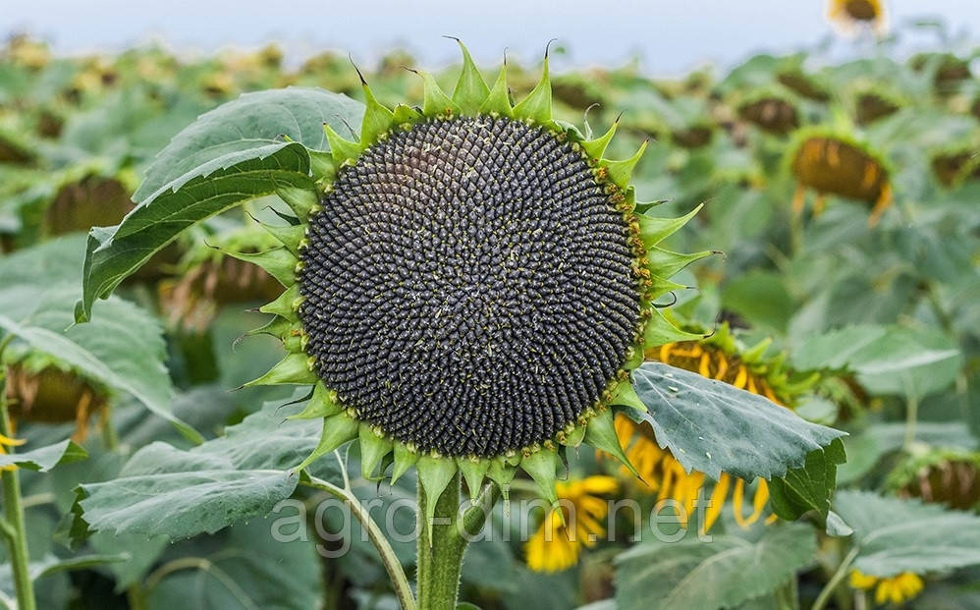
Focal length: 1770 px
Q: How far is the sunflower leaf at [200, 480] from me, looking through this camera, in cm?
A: 113.1 cm
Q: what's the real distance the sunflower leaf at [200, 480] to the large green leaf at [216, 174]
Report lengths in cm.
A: 21.5 cm
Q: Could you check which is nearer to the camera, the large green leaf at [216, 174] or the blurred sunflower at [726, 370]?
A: the large green leaf
